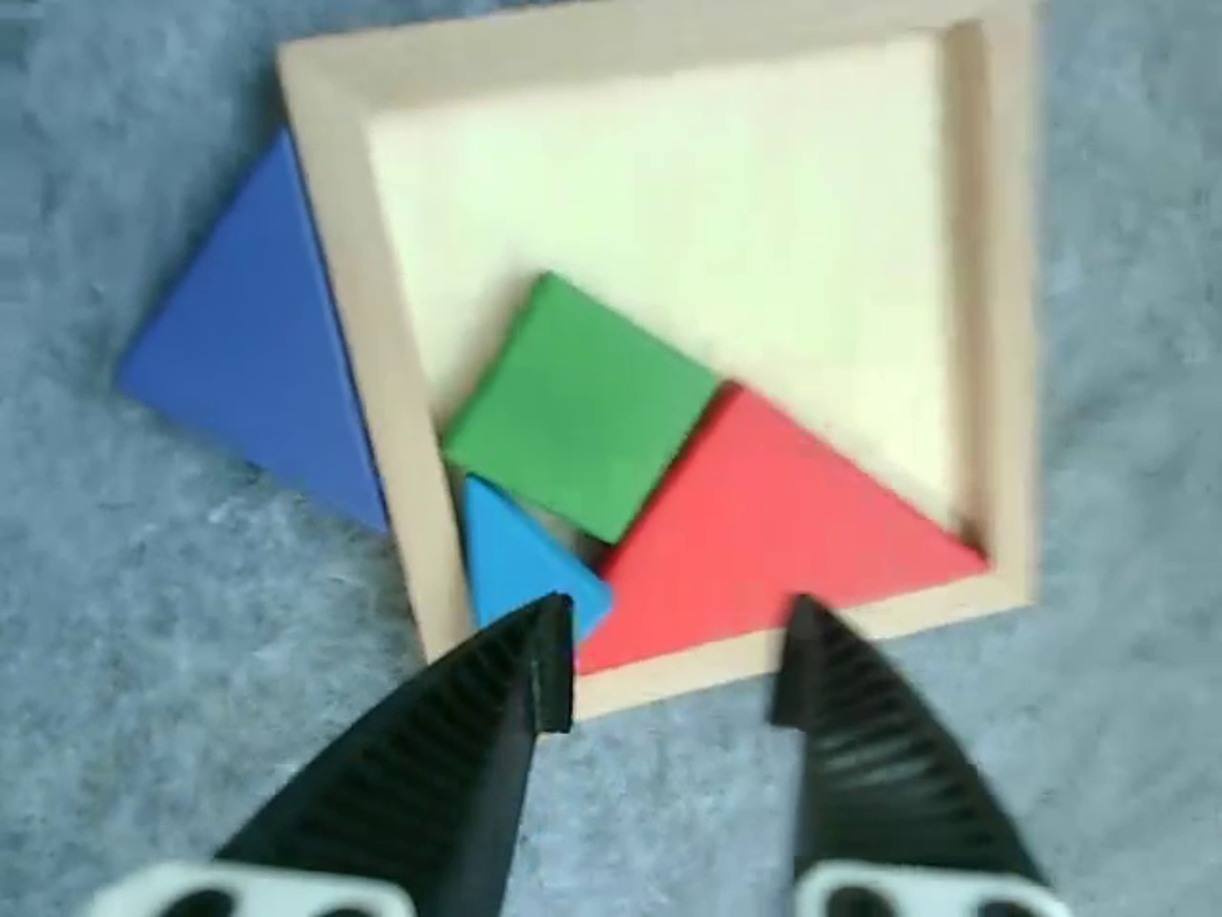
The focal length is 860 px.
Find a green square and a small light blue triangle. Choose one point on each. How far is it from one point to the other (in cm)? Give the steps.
Green square: pixel (583, 402), depth ≈ 14.5 cm
Small light blue triangle: pixel (526, 562), depth ≈ 15.1 cm
Offset in the image plane ≈ 3.0 cm
Depth offset = 15.1 - 14.5 = 0.6 cm
Straight-line distance = sqrt(offset in the image plane^2 + depth offset^2) = sqrt(3.0^2 + 0.6^2) = 3.1 cm
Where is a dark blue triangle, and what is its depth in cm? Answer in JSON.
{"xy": [247, 354], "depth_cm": 13.2}
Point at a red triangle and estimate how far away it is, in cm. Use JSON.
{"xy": [783, 526], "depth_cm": 16.1}
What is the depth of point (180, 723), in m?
0.153
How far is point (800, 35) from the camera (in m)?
0.140
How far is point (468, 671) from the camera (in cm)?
10.5
